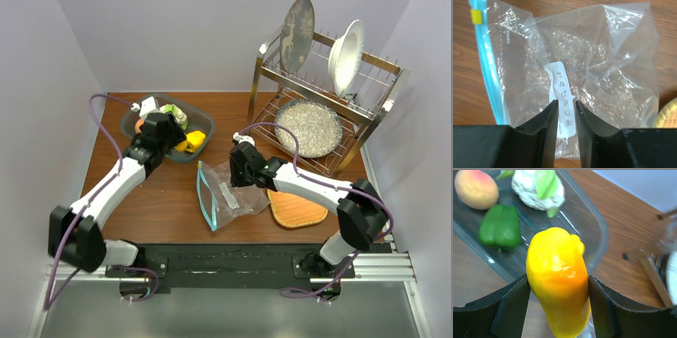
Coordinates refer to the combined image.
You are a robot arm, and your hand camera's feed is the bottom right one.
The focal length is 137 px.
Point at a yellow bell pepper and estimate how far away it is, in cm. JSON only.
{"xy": [558, 282], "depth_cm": 11.7}
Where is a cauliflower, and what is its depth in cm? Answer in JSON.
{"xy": [533, 191], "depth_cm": 25.8}
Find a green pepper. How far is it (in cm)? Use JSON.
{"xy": [500, 226], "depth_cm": 23.9}
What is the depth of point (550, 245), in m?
0.121
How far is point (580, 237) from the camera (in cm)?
37.3
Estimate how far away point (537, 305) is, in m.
0.312
